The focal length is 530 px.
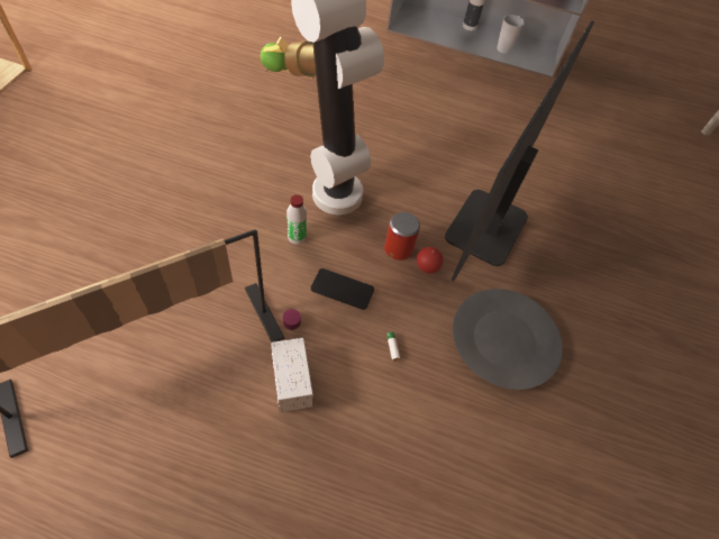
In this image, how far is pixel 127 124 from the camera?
1530mm

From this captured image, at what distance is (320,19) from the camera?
3.353 feet

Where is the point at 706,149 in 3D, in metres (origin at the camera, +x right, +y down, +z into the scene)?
(1.108, -0.383, 1.707)

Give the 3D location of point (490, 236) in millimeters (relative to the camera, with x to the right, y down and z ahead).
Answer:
(347, -88, 1414)

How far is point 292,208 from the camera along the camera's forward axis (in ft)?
4.117

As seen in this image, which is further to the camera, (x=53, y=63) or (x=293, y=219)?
(x=53, y=63)

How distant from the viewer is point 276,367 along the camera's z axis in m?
1.087

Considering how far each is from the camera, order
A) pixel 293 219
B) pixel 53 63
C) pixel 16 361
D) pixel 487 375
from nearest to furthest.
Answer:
pixel 16 361 < pixel 487 375 < pixel 293 219 < pixel 53 63

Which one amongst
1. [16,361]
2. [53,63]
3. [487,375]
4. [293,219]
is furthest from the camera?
[53,63]

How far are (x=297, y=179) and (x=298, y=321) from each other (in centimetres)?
45.7

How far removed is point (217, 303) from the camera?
1.239 meters

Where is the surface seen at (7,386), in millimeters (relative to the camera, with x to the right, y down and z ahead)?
(-711, 237, 1078)

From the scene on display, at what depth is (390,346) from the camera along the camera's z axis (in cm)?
120.6

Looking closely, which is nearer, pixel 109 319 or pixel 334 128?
pixel 109 319

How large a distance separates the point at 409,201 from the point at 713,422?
2.905 ft

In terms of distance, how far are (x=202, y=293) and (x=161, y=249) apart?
0.348 m

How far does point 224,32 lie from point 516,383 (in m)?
1.471

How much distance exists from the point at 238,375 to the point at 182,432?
15.8cm

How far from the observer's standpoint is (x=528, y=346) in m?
1.250

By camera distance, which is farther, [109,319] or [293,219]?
[293,219]

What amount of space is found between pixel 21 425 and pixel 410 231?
2.968 feet

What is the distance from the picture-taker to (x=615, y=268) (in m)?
1.406

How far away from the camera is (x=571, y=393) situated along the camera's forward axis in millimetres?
1198
